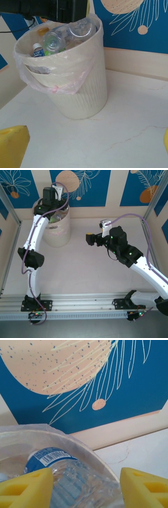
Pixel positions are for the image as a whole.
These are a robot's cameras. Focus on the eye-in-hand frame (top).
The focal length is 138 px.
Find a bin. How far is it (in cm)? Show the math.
Pixel: (84, 94)
Opposite edges: (20, 77), (104, 64)
Size in pixels = √((104 − 20)² + (77 − 64)²) = 85 px
Actual size ≈ 24.7 cm
Depth = focal length × actual size ÷ size in pixels = 138 × 24.7 ÷ 85 = 40.1 cm
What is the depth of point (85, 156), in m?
0.426
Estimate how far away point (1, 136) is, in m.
0.073
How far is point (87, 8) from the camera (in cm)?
28.4
